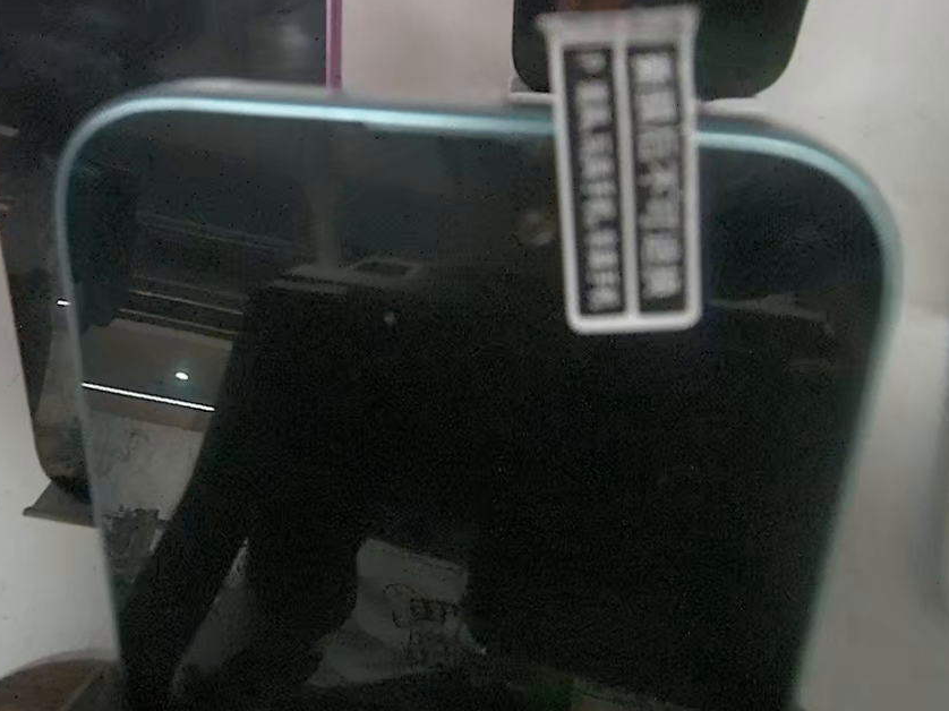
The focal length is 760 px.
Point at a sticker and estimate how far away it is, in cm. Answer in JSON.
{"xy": [627, 176], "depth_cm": 6.0}
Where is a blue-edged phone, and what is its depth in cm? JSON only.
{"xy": [411, 210], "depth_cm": 6.5}
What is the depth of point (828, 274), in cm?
6.0
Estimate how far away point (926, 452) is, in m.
0.206
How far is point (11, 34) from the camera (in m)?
0.142
